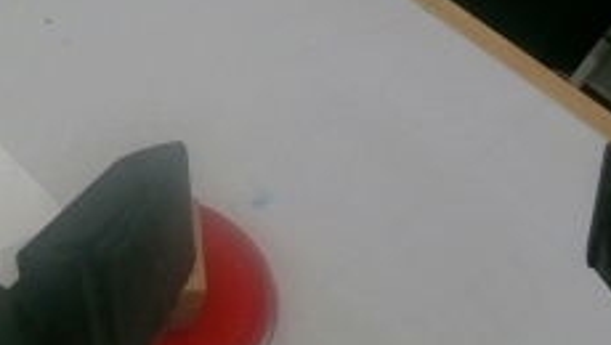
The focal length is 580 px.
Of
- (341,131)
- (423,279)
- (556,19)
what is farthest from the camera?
(556,19)

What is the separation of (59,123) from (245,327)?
0.122 meters

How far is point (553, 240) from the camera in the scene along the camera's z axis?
0.299 meters

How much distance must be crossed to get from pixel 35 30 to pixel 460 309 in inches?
9.29

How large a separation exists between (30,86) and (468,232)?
21.1cm

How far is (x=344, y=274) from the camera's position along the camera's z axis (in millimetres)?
237

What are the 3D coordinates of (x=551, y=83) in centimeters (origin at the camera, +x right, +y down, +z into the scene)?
(21.5, -7.8, 49.0)

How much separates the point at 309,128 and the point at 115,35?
110mm

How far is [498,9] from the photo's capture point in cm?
183.6

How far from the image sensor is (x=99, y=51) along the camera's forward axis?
28.8cm

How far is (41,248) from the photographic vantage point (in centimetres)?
6.7

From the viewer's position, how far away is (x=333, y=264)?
9.43 inches

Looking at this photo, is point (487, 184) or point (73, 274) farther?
point (487, 184)

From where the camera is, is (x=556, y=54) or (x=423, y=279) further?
(x=556, y=54)

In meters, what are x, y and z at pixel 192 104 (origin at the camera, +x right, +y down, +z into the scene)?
(-0.054, -0.033, 0.281)

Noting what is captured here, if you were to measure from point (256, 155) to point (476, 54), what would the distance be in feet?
0.778

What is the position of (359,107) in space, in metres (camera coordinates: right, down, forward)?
(0.031, -0.037, 0.328)

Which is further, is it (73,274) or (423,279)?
(423,279)

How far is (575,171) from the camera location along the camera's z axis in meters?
0.359

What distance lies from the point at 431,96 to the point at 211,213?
0.196 metres

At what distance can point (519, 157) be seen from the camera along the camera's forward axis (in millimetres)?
347

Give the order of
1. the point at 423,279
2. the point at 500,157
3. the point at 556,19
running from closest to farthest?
the point at 423,279 → the point at 500,157 → the point at 556,19

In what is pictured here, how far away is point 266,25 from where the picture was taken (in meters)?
0.359
